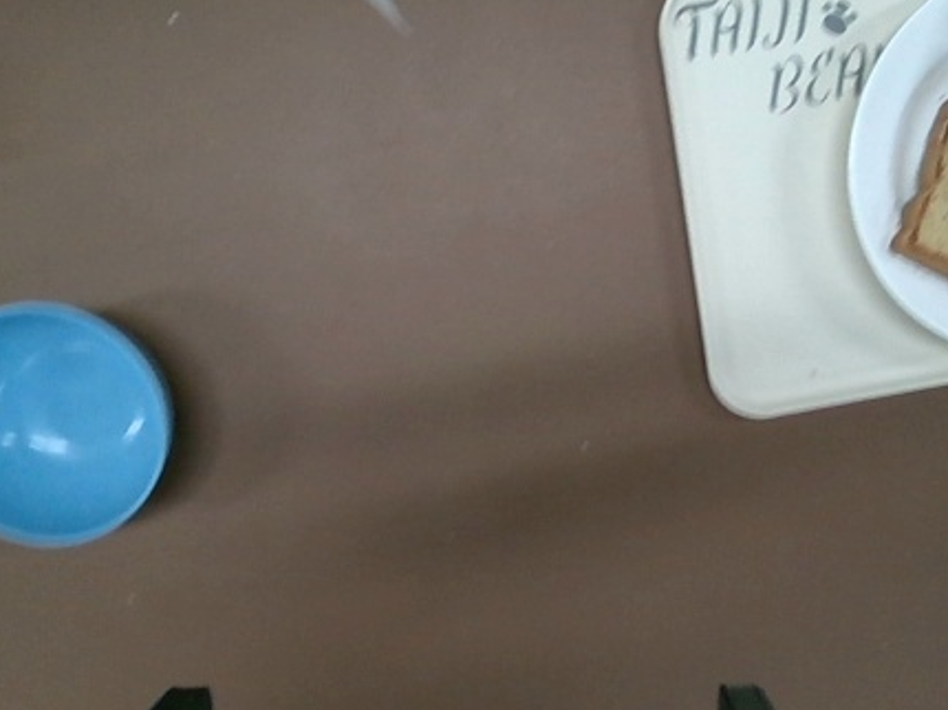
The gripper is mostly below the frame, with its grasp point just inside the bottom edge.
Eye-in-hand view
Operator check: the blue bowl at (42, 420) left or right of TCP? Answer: Left.
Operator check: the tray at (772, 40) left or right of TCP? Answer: Right.
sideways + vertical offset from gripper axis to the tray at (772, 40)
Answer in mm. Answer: 155 mm to the right and 230 mm up.
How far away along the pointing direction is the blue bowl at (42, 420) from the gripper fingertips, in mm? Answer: 338 mm.
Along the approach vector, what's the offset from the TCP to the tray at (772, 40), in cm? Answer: 35.4 cm.
